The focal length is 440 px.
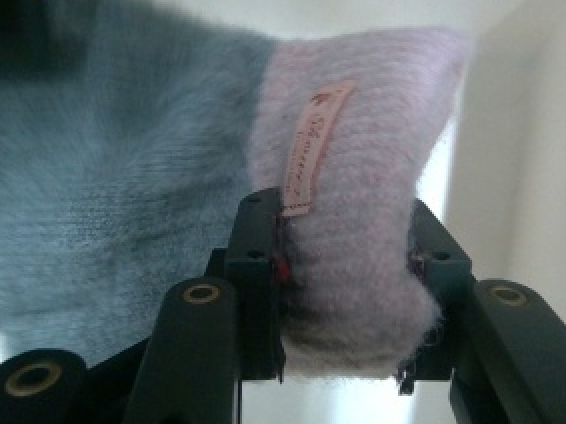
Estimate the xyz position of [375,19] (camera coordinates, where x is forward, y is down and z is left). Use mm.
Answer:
(202, -90, -43)

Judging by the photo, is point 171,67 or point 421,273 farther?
point 171,67

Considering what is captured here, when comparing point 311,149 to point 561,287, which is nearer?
point 311,149

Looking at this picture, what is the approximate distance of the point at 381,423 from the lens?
0.18 m

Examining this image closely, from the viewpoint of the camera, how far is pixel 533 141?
0.594 feet

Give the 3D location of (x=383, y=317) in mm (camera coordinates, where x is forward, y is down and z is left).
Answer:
(79, 19, -18)

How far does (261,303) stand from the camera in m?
0.07

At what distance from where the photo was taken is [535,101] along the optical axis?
0.18 metres

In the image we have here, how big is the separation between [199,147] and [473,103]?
12.4cm

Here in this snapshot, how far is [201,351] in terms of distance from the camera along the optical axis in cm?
5.7

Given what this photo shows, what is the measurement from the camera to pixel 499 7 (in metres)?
0.19

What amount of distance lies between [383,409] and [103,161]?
0.488 ft

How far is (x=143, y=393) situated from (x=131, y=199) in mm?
89

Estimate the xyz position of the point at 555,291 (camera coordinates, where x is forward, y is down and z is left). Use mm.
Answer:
(175, 32, -111)

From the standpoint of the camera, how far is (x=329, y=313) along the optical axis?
8.5cm

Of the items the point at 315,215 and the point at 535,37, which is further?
the point at 535,37

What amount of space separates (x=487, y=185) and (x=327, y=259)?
0.414 ft

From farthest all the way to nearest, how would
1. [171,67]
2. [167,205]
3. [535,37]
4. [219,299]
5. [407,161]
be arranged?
[535,37] > [171,67] > [167,205] > [407,161] > [219,299]

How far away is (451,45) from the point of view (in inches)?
4.07

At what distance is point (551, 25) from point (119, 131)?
181 millimetres

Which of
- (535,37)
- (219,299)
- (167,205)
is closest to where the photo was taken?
(219,299)

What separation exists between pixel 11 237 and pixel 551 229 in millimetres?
199

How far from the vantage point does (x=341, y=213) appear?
0.291ft
